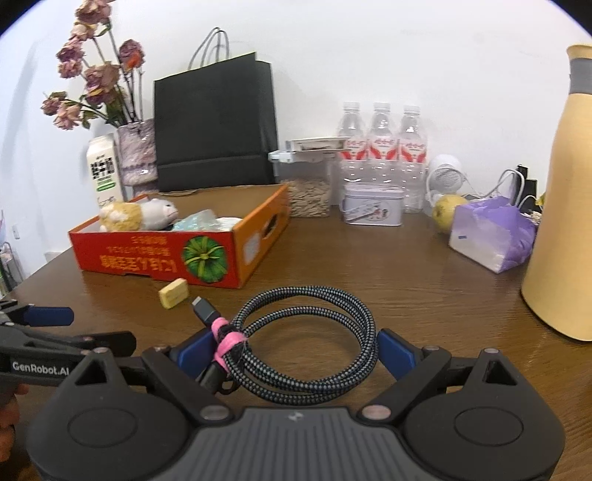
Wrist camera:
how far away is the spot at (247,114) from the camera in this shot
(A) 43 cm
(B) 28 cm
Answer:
A
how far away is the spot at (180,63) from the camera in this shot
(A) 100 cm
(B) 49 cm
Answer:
B
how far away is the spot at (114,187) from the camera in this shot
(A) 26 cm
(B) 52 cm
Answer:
B
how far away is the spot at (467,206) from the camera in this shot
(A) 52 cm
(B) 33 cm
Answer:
B
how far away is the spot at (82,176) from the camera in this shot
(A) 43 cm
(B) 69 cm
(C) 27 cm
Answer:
B
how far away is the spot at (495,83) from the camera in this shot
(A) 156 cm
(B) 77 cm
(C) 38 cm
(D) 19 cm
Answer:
C
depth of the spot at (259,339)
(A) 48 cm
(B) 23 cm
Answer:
B
